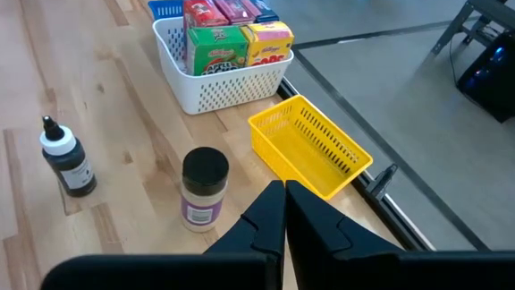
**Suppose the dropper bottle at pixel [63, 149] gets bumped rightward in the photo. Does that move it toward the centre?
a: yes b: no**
a

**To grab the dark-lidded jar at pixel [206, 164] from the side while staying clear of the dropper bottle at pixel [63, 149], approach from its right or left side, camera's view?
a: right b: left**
a

